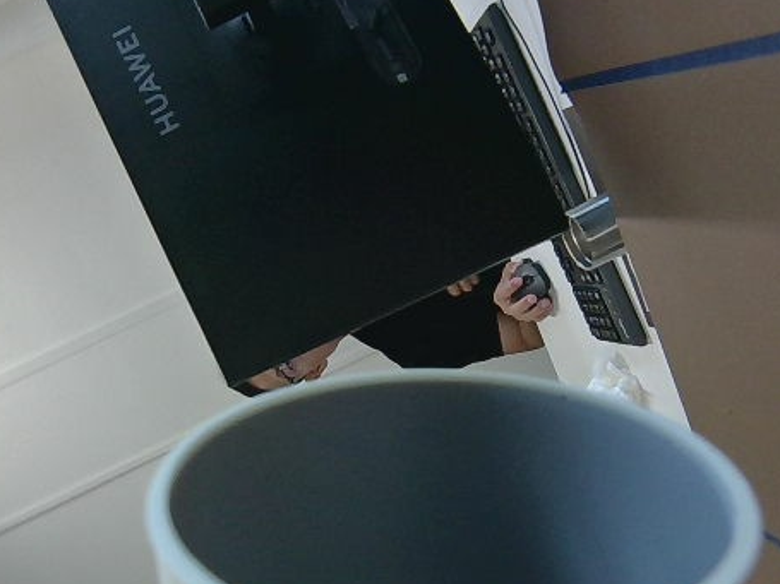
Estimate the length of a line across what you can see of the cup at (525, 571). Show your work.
True span ≈ 7.9 cm
Edge pixels: (158, 571), (751, 571)
Span in the image = 751 − 158 = 593 px
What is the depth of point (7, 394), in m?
2.459
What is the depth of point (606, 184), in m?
0.643
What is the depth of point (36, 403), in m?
2.478
